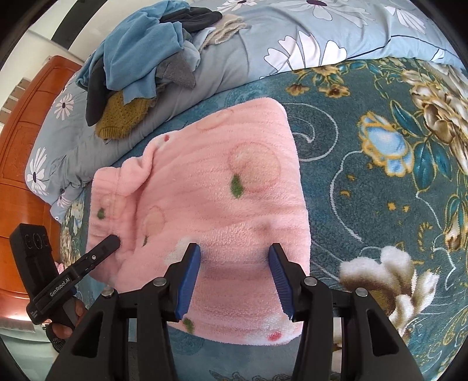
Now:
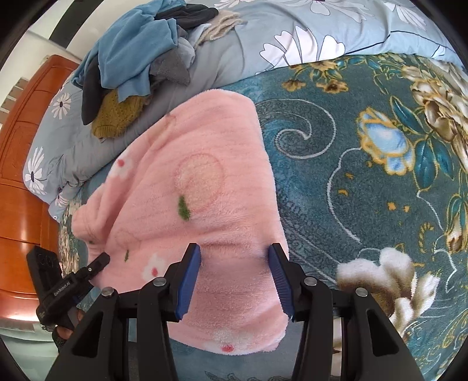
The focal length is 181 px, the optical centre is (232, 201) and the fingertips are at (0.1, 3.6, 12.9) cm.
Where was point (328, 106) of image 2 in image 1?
[331, 110]
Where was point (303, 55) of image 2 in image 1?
[306, 60]
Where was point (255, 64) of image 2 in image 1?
[260, 68]
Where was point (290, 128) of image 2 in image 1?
[294, 132]
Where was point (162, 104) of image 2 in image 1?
[167, 106]
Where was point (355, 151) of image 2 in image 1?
[356, 154]
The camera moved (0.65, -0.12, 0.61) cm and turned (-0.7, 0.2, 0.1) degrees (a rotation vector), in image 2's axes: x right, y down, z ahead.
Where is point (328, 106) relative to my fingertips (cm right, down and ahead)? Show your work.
In image 1: (331, 110)
Lens distortion: too large to triangulate
Estimated depth ≈ 16.8 cm
Right of the camera ≈ 11.3 cm
Down from the camera ≈ -11.2 cm
Offset = (right, down, depth) - fingertips = (11.3, -11.2, 16.8) - (0.1, 3.6, 12.9) = (11.2, -14.8, 3.9) cm
Between the fingers? no
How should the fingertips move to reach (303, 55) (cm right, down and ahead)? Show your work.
In image 1: (306, 60)
Lens distortion: too large to triangulate
Estimated depth ≈ 17.9 cm
Right of the camera ≈ 10.1 cm
Down from the camera ≈ -20.8 cm
Offset = (right, down, depth) - fingertips = (10.1, -20.8, 17.9) - (0.1, 3.6, 12.9) = (10.0, -24.4, 5.0) cm
Between the fingers? no
